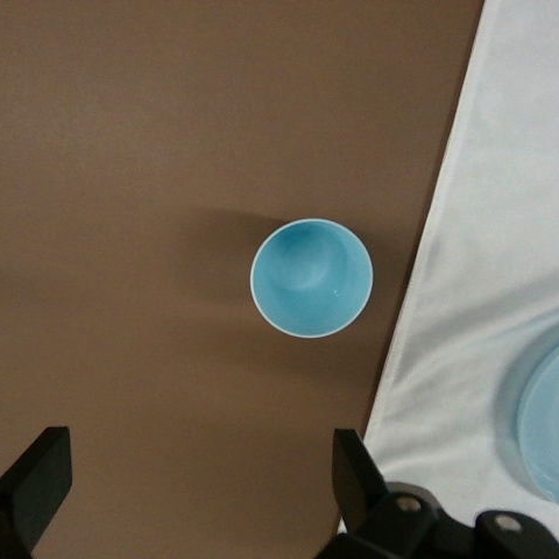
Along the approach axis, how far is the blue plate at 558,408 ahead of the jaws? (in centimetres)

21.0

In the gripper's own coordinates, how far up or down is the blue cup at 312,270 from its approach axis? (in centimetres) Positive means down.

-5.5

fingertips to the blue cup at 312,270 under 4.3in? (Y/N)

N.

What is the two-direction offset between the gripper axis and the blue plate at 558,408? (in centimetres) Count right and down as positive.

[28.8, 6.1]

